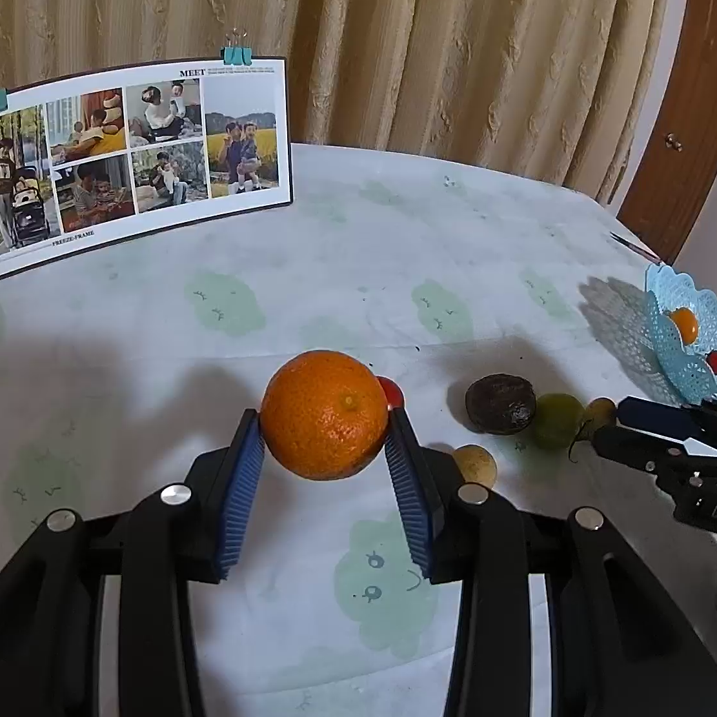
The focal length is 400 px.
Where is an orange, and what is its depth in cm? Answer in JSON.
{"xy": [323, 408], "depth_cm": 10.4}
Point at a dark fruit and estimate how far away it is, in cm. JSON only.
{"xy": [498, 403], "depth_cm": 19.3}
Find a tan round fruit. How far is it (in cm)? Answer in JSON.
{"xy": [477, 463], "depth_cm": 16.2}
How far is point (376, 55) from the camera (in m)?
0.636
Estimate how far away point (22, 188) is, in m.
0.222
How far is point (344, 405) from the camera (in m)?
0.105
